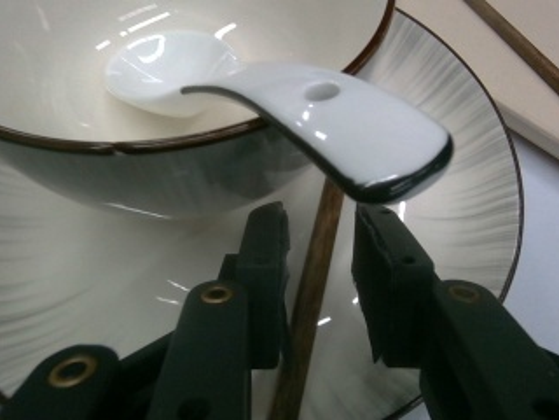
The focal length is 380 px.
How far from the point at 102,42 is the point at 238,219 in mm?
74

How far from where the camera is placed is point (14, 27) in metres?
0.106

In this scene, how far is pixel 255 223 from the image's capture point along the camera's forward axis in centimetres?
8.8

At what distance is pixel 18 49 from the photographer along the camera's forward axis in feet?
0.349

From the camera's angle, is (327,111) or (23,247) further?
(23,247)

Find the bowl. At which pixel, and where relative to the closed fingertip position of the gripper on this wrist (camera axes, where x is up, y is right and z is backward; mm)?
[18, 53], offset (51, -84, 7)

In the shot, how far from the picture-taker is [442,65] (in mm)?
148

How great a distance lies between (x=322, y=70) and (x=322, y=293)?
0.258 ft

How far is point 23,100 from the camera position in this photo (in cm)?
10.4

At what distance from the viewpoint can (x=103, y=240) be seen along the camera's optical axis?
0.129 metres

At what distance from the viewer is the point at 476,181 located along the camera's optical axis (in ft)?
0.428

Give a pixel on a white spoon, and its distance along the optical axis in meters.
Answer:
(324, 119), 0.054 meters

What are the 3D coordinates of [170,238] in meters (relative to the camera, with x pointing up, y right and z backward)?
(-0.010, -0.038, -0.132)

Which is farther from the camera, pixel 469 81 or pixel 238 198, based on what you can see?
pixel 469 81

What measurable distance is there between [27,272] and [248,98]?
3.80 inches

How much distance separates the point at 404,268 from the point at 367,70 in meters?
0.044

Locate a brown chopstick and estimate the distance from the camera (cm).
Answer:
(310, 289), 12.3 cm

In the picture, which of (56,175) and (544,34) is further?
(544,34)

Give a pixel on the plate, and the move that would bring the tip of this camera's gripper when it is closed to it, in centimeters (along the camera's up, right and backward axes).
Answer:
(18,289), offset (-1.6, -8.7, 0.2)

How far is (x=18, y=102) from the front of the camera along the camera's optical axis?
0.334 ft

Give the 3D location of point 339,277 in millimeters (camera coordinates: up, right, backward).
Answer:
(-23, 21, -129)
